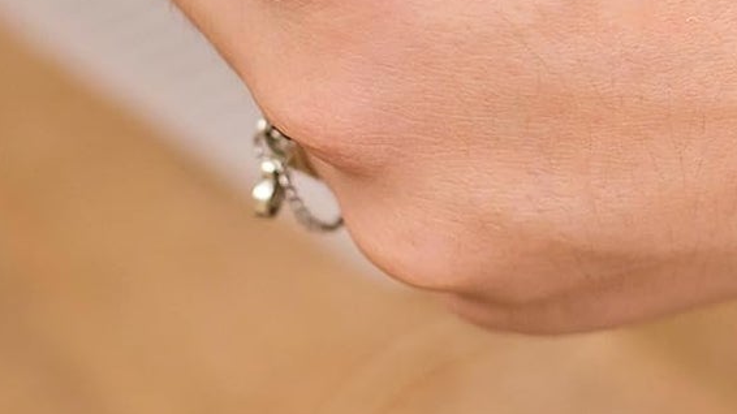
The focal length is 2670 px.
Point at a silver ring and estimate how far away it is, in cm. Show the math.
Position in the image: (283, 180)
Edges: (257, 120), (309, 229)
Span in the image = sqrt((309 - 257)^2 + (229 - 120)^2) = 121 px
Real span: about 1.4 cm
Distance from the camera = focal length * real span / span in the image = 2670 * 1.4 / 121 = 30.9 cm
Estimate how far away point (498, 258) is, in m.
0.291
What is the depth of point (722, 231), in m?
0.294
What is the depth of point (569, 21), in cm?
27.6
